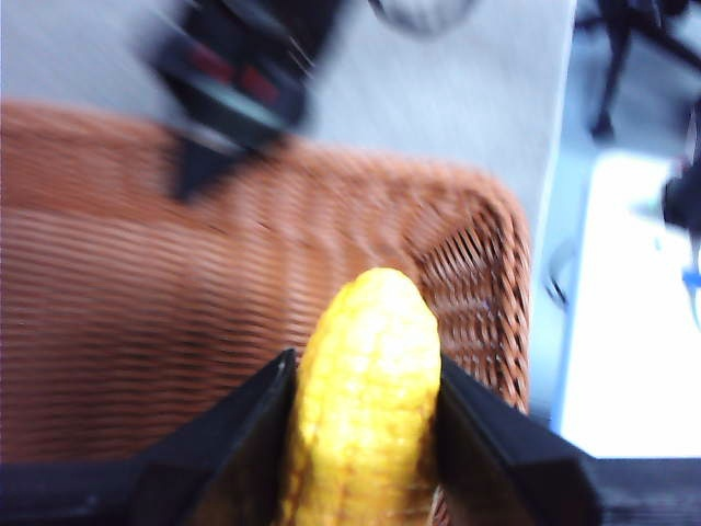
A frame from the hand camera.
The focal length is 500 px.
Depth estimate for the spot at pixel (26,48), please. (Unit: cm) approximately 36.7 cm
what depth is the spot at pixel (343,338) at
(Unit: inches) approximately 4.0 in
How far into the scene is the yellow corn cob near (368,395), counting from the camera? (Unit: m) approximately 0.096 m
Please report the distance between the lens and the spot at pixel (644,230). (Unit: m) approximately 0.377 m
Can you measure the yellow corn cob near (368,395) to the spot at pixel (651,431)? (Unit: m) approximately 0.301 m
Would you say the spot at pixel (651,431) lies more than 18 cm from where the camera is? yes
